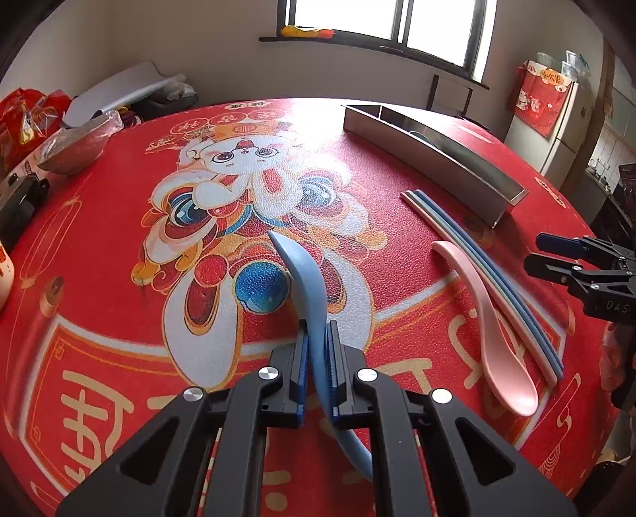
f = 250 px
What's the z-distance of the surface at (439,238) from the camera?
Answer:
19.4 cm
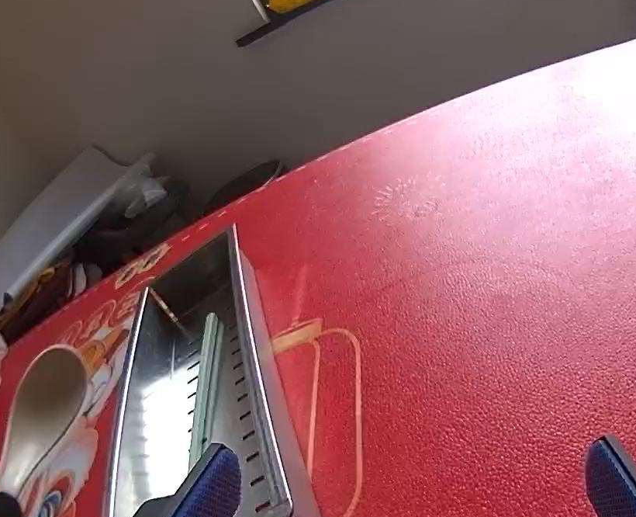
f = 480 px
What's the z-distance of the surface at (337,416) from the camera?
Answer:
21.3 cm
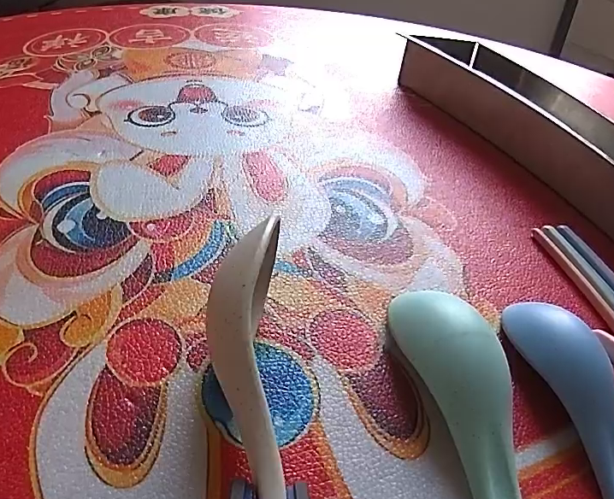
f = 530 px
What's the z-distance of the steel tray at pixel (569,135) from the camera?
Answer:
27.7 cm
